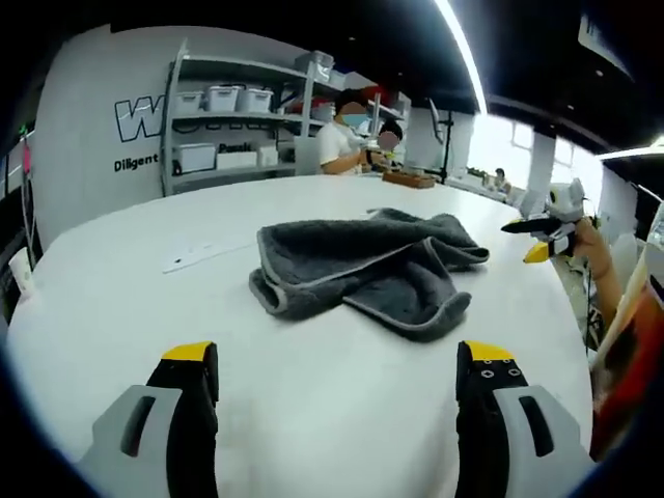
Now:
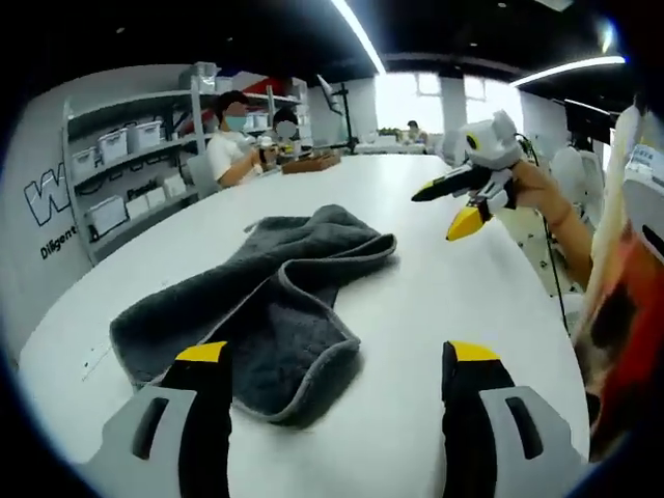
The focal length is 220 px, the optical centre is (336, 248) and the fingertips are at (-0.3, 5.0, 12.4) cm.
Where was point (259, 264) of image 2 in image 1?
[413, 232]
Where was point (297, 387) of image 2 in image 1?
[433, 313]
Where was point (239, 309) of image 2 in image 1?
[389, 257]
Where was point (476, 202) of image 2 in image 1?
[547, 240]
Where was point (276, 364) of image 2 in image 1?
[413, 299]
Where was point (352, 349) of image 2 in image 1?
[467, 302]
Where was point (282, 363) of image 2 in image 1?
[421, 298]
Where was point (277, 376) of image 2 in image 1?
[414, 306]
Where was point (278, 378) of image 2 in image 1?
[414, 307]
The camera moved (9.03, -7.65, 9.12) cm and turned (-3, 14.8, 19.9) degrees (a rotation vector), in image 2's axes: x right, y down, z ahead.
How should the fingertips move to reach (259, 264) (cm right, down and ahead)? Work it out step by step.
In image 1: (413, 232)
Lens distortion: too large to triangulate
Depth: about 21.4 cm
Right of the camera: about -7.8 cm
Down from the camera: about 1.6 cm
Offset = (right, down, depth) - fingertips = (-7.8, 1.6, 21.4) - (-0.3, 5.0, 12.4) = (-7.5, -3.4, 9.0) cm
Between the fingers? no
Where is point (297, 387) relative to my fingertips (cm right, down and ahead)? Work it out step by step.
In image 1: (433, 313)
Lens distortion: too large to triangulate
Depth: about 14.1 cm
Right of the camera: about -3.0 cm
Down from the camera: about 10.5 cm
Offset = (right, down, depth) - fingertips = (-3.0, 10.5, 14.1) - (-0.3, 5.0, 12.4) = (-2.7, 5.5, 1.7) cm
Between the fingers? no
